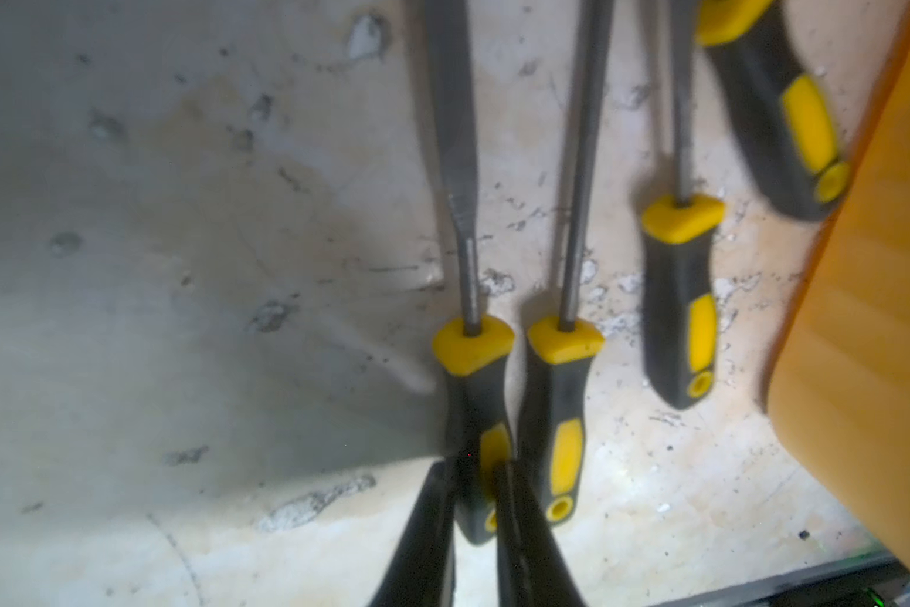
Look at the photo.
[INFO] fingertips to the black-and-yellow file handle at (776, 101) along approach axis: 1 in
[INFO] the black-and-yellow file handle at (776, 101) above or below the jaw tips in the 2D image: Above
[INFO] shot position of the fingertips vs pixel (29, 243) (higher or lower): Lower
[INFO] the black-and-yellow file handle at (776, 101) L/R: Right
